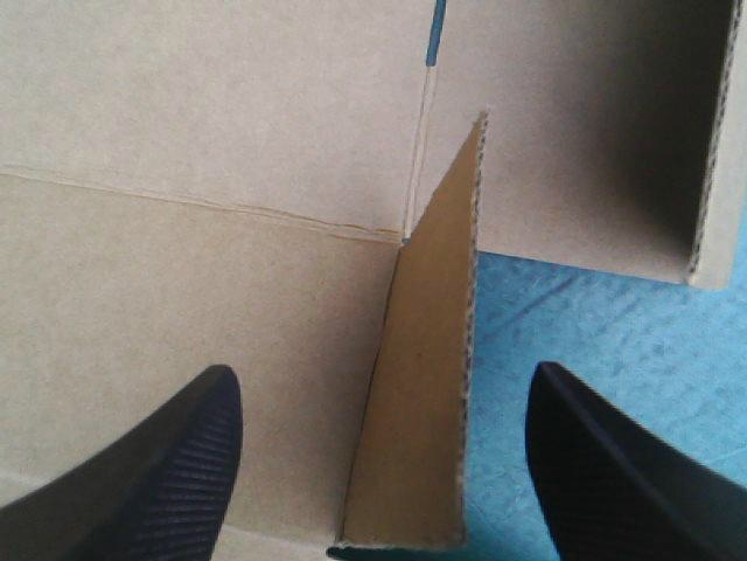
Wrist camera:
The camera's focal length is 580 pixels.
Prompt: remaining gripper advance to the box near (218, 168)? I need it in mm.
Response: 107 mm.

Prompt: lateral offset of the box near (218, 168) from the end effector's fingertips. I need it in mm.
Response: 58 mm to the left.

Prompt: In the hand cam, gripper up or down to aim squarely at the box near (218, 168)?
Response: Up.

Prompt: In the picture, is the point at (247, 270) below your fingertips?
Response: No.

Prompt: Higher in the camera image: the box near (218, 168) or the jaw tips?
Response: The box near (218, 168).

